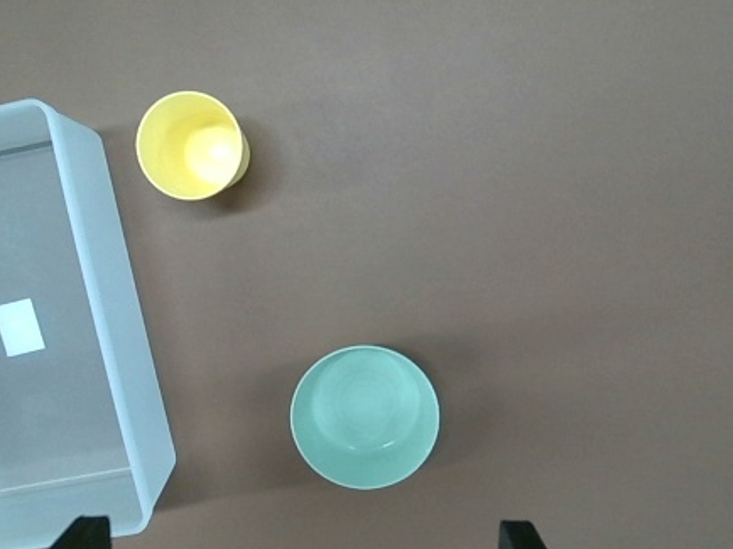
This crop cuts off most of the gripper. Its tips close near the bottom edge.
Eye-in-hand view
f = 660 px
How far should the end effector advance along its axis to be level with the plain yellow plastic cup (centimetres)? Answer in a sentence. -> The approach-axis offset between the TCP and the plain yellow plastic cup is 39.3 cm.
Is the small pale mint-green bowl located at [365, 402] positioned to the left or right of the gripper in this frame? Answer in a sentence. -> Compared with the jaws, the small pale mint-green bowl is off to the right.
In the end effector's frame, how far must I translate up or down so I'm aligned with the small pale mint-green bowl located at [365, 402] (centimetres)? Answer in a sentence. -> The up/down move of the end effector in its own frame that lines it up with the small pale mint-green bowl located at [365, 402] is 7.9 cm down.
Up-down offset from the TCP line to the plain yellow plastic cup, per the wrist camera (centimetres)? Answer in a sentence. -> Looking through the wrist camera, the vertical separation between the gripper's forward line and the plain yellow plastic cup is 14.0 cm up.
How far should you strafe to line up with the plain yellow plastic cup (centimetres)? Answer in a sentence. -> The sideways correction needed to align the end effector with the plain yellow plastic cup is 12.0 cm to the left.
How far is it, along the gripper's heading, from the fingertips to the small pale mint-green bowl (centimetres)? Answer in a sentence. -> Counting only the direction the gripper points, the small pale mint-green bowl is ahead of the jaw tips by 40.4 cm.
